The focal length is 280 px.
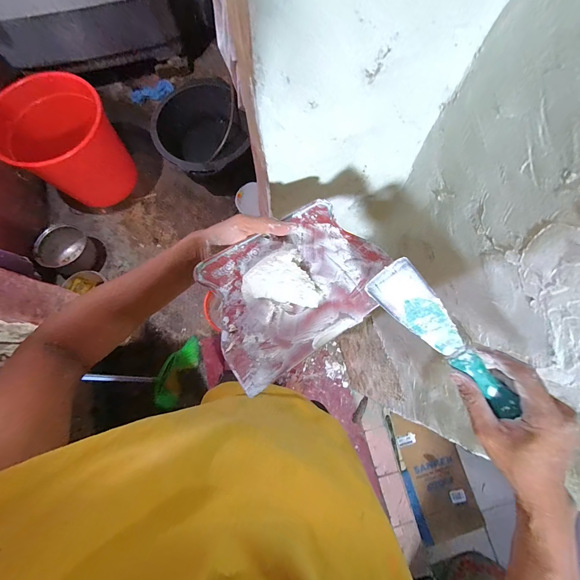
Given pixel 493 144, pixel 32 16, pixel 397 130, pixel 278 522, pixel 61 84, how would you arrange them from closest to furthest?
pixel 278 522, pixel 493 144, pixel 397 130, pixel 61 84, pixel 32 16

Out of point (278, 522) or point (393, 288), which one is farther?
point (393, 288)

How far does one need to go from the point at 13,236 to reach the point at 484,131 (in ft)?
5.807

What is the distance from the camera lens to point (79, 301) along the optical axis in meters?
0.310

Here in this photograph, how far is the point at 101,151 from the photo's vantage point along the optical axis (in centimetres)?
131.7

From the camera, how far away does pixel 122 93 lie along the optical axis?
171.0 centimetres

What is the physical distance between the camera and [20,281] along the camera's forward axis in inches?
27.88

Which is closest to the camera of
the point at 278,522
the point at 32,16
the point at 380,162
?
the point at 278,522

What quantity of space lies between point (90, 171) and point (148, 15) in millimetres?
933

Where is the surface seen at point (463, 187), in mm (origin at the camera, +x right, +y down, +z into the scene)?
(213, -126, 345)

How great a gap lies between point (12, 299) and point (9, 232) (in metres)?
0.889

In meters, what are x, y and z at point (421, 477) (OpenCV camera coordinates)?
(0.648, 0.920, 1.380)

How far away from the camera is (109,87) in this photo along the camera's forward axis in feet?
5.521

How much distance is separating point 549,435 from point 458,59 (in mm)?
350

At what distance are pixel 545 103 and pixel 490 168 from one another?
0.232 feet

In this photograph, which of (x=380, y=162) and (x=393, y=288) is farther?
(x=380, y=162)

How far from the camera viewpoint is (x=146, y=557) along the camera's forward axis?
0.164 metres

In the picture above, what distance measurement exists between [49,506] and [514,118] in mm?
456

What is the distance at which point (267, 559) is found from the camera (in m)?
0.187

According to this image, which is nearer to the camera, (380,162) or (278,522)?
(278,522)

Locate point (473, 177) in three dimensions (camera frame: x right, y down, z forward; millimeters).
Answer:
(212, -130, 324)

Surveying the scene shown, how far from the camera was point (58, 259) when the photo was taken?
140.4cm

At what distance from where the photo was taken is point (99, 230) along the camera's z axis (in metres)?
1.528
